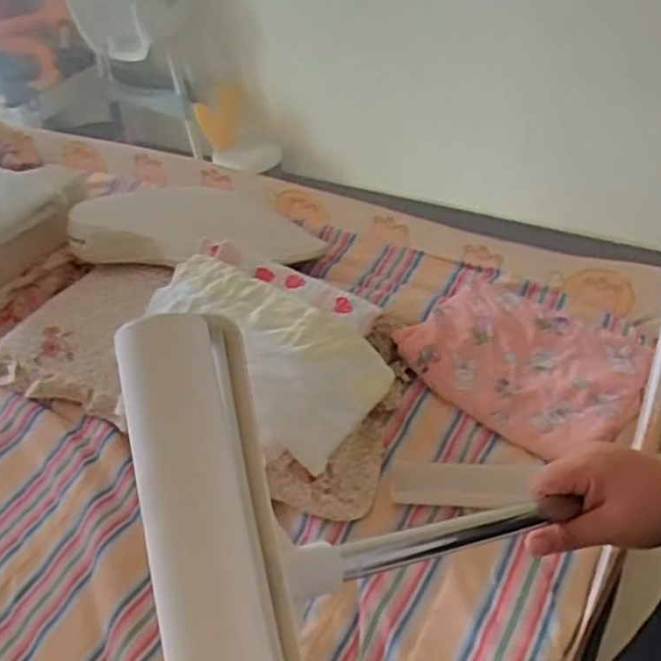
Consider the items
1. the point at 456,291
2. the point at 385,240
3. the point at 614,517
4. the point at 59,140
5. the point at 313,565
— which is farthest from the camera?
the point at 59,140

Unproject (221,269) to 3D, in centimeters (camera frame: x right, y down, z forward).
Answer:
(-18.2, -10.1, 115.3)

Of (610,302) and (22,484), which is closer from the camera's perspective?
(22,484)

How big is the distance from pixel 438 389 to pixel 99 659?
0.632 metres

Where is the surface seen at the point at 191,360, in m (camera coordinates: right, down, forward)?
(-0.063, 0.014, 0.314)

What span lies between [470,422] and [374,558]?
773mm

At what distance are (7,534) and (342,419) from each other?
20.37 inches

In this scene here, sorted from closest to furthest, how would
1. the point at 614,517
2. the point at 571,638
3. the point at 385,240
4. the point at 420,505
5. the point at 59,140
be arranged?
the point at 614,517 < the point at 571,638 < the point at 420,505 < the point at 385,240 < the point at 59,140

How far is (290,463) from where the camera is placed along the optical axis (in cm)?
95.7

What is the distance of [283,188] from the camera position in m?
1.561

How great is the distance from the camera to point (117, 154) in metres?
1.583

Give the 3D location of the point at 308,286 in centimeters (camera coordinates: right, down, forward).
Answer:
(-3.7, -7.4, 116.9)

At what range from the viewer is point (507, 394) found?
42.62 inches

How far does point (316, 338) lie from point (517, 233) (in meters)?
1.667

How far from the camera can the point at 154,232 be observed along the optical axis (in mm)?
1393

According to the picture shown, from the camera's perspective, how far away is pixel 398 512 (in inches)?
38.54

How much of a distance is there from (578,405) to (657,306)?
1.227 feet

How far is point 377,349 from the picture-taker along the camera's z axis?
1.136 metres

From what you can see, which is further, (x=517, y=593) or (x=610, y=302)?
(x=610, y=302)

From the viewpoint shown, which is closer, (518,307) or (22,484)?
(22,484)

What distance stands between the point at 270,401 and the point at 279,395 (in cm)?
1.9

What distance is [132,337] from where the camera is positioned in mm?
294

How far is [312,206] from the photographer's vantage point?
149.7 cm
